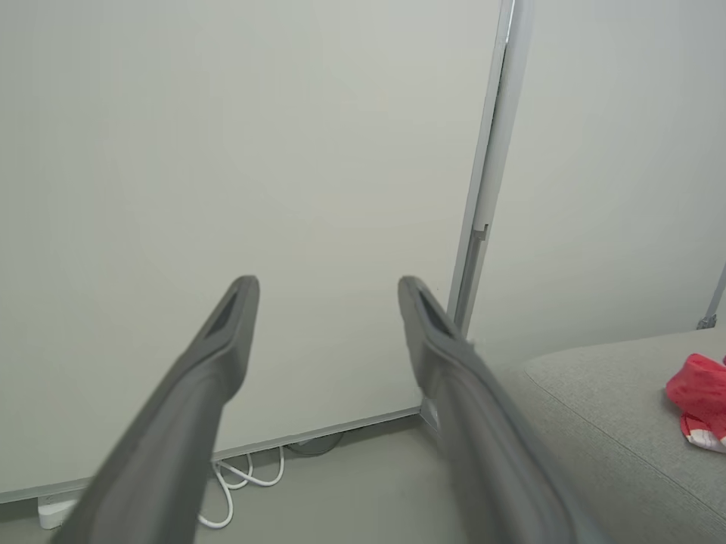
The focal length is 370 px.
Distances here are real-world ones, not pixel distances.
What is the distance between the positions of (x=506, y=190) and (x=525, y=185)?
0.051 metres

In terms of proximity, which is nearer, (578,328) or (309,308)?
(309,308)

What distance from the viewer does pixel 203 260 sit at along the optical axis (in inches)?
21.75

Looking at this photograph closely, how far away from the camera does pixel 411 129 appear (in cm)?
63.7

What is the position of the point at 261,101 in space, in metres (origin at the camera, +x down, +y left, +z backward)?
(-0.247, 0.147, -0.519)

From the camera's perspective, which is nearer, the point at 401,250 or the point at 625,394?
the point at 625,394

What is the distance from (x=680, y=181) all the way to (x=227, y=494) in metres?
1.335

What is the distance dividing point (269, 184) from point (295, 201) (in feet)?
0.161

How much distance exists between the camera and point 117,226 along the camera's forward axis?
1.600 feet

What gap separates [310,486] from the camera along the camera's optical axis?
72.2 centimetres

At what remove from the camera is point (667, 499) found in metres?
0.375

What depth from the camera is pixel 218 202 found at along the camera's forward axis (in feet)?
1.759

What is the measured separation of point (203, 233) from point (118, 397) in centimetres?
29.7

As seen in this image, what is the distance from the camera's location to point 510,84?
27.48 inches

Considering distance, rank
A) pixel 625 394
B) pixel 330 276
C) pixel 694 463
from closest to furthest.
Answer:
1. pixel 694 463
2. pixel 625 394
3. pixel 330 276

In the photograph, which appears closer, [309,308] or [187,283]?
[187,283]

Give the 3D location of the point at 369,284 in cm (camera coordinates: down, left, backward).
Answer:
(2.3, -1.2, -70.1)

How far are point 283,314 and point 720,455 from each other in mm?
579

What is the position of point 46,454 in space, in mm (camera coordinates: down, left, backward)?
(287, 493, -538)

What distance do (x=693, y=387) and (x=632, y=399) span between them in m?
0.069

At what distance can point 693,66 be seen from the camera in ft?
2.900

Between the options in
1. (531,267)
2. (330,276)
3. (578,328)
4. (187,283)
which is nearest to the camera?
(187,283)

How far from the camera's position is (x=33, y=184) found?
42.9 cm
